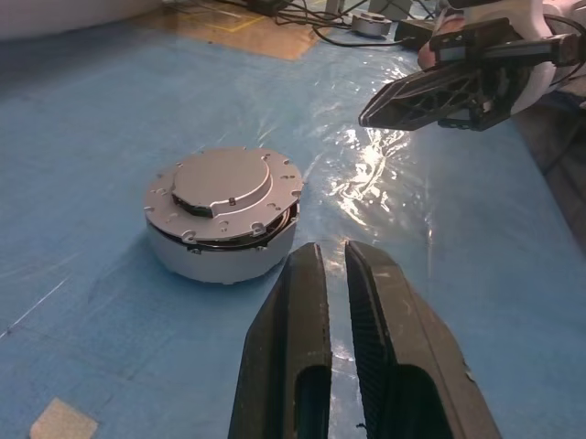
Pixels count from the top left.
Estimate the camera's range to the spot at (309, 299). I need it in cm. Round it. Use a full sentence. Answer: Seen from the camera, the spot at (309, 299) lies at a depth of 7 centimetres.
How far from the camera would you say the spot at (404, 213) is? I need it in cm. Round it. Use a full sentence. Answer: Seen from the camera, the spot at (404, 213) lies at a depth of 29 centimetres.
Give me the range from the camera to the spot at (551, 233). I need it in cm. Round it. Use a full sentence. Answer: The spot at (551, 233) sits 29 centimetres from the camera.
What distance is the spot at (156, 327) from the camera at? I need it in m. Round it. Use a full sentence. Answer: The depth of the spot at (156, 327) is 0.18 metres.
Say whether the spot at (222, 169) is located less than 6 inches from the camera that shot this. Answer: No
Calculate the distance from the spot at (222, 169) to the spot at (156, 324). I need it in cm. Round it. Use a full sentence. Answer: The distance separating the spot at (222, 169) and the spot at (156, 324) is roughly 9 centimetres.
